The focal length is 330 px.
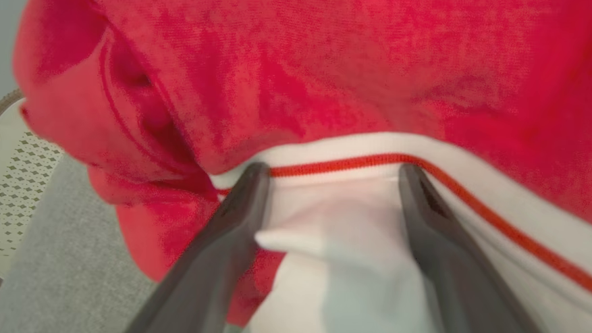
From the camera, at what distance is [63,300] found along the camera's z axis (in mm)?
122

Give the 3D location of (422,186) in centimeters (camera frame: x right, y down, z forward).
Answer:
(3.5, 0.5, 8.8)

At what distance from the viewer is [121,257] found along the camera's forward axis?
0.387ft

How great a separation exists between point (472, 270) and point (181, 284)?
5.8 cm

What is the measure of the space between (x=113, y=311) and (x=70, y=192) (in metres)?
0.052

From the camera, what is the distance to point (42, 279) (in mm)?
128

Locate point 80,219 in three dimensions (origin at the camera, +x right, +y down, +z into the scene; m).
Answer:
(-0.080, 0.020, 0.128)

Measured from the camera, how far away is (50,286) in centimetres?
12.6

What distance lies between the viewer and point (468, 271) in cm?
6.5

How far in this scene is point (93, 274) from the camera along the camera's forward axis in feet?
0.393

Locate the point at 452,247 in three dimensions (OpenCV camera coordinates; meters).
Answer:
(0.034, 0.018, 0.070)

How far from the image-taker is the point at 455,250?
69 mm

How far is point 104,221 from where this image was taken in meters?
0.124

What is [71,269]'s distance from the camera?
0.406ft
